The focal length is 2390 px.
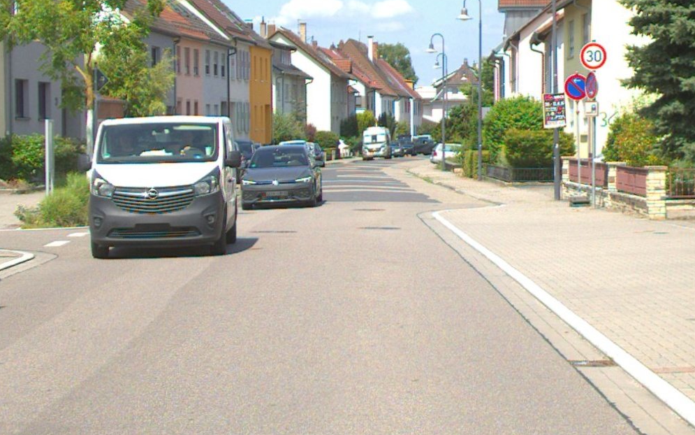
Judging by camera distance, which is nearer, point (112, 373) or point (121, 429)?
point (121, 429)

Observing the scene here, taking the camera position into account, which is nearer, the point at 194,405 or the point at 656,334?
the point at 194,405

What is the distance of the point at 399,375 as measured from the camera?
15.8m

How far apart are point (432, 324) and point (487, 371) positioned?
402 centimetres

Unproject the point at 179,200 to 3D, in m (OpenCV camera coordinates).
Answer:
(-2.29, -0.23, 32.76)

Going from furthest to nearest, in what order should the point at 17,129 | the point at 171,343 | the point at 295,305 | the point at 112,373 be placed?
the point at 17,129 → the point at 295,305 → the point at 171,343 → the point at 112,373

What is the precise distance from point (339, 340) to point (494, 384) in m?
3.53

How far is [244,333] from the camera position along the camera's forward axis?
19082 millimetres

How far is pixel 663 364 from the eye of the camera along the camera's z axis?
53.7ft

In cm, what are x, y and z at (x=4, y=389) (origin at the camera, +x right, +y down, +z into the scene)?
(-214, 106, 1499)

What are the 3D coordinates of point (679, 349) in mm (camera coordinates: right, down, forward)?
(2435, 959, 17558)

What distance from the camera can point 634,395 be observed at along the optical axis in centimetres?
1475

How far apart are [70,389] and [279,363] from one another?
6.70 feet

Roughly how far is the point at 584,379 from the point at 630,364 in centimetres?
127

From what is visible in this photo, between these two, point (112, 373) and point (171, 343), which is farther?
point (171, 343)

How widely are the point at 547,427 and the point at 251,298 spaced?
35.0ft

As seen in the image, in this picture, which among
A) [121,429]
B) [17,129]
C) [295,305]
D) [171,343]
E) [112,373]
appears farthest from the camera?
[17,129]

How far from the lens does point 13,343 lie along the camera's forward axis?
18625mm

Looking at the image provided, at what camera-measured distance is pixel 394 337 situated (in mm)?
18874

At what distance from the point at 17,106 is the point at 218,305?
54309 mm

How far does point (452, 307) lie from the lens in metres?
22.3

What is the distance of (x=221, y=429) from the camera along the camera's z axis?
12803 millimetres

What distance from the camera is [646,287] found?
24.5 meters
